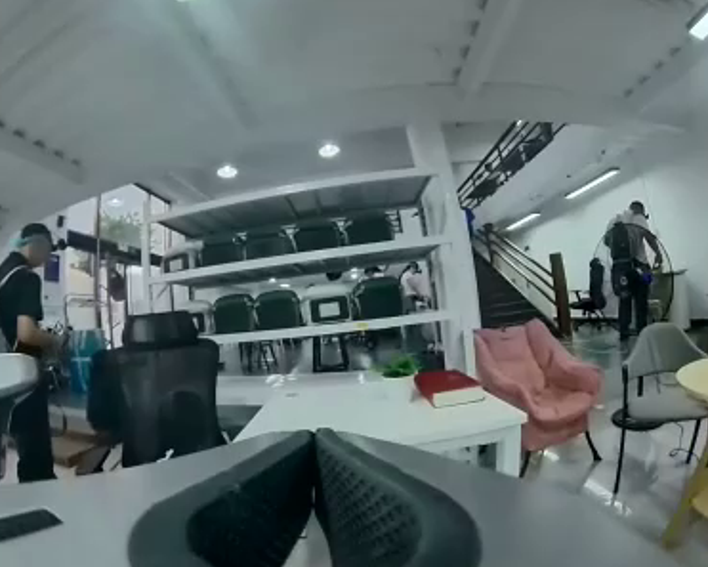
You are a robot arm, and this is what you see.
**How far away does the book sit from the point where this was shot (feet)? Number only. Write "None" for anything that's not in the picture.**
3.1

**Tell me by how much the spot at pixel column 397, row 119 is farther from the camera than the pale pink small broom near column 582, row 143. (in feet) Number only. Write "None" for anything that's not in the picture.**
None

**I need the actual distance from the spot at pixel column 145, row 167 to the spot at pixel column 327, row 86, not the on-screen one. (in feet) Number only.**
6.6

**How far from the camera would you say the plant near column 407, row 363 is (feet)? Number only. Write "None" for anything that's not in the picture.**
3.2

